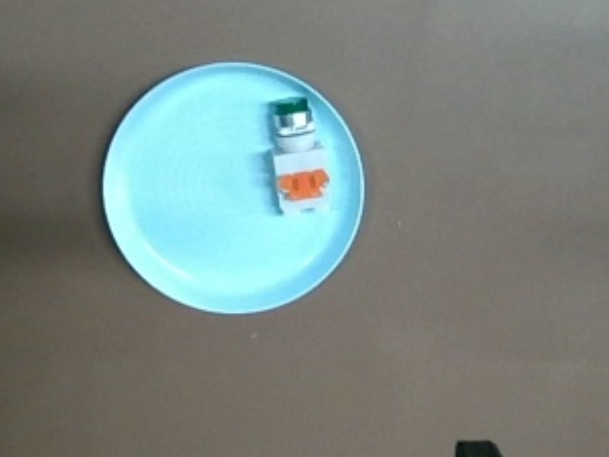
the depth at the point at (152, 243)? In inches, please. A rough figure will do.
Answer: 23 in
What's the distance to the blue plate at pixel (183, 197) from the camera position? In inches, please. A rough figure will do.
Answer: 22 in
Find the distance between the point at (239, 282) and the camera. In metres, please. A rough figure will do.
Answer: 0.59 m
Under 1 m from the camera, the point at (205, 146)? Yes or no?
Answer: Yes
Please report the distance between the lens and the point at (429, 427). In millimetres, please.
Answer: 641 mm
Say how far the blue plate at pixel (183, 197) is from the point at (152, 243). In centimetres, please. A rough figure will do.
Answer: 4 cm
